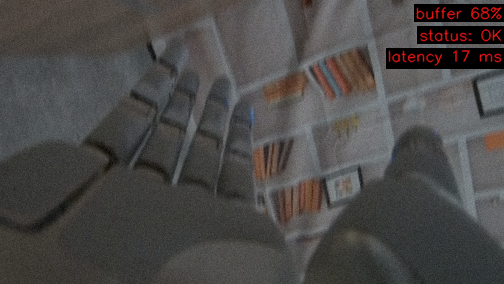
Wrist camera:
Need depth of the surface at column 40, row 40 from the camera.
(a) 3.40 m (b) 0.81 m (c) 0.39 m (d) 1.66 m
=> c
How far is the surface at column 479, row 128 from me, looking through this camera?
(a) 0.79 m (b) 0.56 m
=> a
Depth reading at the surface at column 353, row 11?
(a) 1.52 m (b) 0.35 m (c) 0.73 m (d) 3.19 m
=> c
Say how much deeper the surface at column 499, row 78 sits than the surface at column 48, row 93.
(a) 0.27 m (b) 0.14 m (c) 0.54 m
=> a
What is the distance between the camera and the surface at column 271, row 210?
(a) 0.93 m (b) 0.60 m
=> a
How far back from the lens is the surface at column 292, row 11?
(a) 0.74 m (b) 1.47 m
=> a
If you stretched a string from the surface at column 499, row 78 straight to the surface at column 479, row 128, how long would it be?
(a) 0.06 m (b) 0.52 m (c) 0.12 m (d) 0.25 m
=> c
